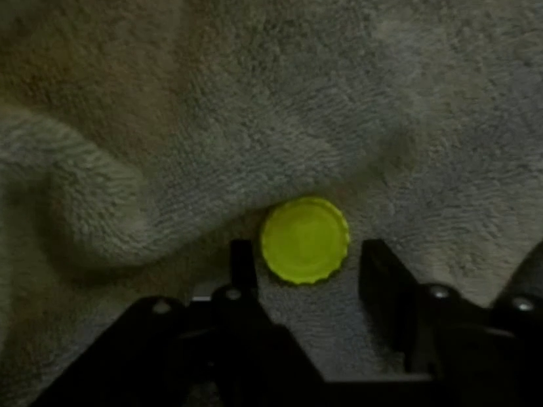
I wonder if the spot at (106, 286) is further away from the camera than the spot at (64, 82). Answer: Yep
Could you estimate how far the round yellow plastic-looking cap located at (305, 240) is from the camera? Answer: 165 mm
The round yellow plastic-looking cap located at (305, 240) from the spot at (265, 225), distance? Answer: 15 mm
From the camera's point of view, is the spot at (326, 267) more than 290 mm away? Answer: Nope
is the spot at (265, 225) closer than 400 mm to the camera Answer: Yep
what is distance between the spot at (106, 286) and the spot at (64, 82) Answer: 64 mm
